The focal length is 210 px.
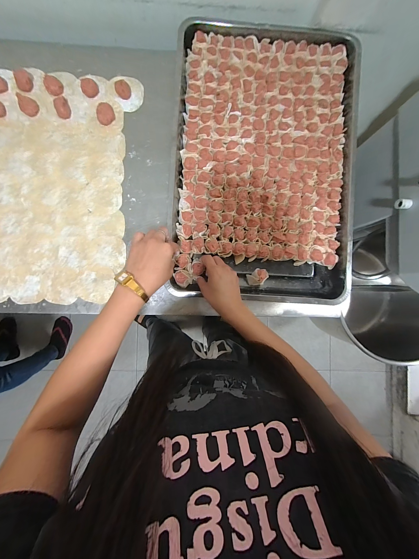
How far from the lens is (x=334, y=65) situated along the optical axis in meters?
0.453

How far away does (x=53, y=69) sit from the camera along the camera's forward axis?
456 millimetres

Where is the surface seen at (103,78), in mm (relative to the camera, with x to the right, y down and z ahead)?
(-235, -444, 456)

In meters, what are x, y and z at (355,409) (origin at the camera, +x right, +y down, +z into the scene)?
(0.901, 0.801, 1.268)

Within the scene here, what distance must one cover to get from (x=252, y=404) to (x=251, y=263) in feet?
1.050

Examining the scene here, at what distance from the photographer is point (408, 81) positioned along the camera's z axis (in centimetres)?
52.3

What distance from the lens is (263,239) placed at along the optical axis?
44.3 cm

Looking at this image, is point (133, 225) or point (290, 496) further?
point (133, 225)

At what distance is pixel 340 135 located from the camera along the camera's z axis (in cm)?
44.9

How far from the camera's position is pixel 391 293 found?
3.022 feet

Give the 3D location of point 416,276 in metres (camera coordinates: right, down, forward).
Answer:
(0.508, -0.008, 0.507)

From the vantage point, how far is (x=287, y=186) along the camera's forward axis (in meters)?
0.449

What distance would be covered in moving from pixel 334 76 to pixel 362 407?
1.629m

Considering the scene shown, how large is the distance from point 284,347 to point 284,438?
196 millimetres

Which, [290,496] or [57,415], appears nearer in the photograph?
[290,496]

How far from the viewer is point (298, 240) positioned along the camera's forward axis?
0.445 metres

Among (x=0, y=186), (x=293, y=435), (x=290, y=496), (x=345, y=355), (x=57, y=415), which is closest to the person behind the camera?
(x=290, y=496)

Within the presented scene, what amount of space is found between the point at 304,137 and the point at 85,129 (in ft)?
1.584

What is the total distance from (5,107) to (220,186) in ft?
1.609

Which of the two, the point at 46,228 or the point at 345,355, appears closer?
the point at 46,228

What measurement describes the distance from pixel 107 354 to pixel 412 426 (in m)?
1.696

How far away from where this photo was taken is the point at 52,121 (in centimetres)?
44.7

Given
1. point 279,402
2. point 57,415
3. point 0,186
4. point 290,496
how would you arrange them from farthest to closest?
point 0,186, point 57,415, point 279,402, point 290,496
